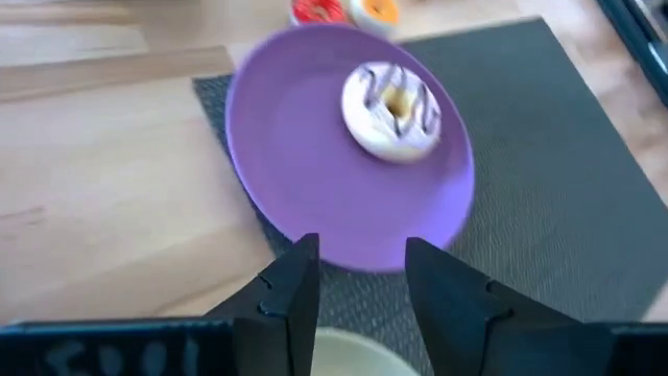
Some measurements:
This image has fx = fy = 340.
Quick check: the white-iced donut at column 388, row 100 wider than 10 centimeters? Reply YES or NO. NO
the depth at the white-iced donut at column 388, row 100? About 10.0 inches.
